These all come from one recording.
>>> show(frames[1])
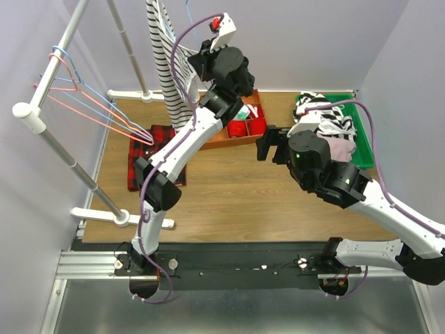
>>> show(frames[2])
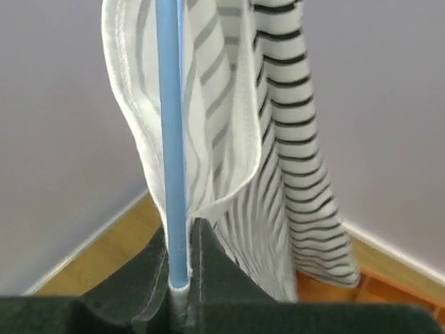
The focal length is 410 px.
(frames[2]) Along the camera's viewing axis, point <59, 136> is 61.9 cm out.
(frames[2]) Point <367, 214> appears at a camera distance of 61.5 cm.
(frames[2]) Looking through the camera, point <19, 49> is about 51.8 cm away.
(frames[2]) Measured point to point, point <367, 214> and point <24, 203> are 51.9 cm apart.
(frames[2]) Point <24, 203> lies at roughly 62.0 cm from the camera.
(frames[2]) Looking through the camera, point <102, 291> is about 8.0 cm away.
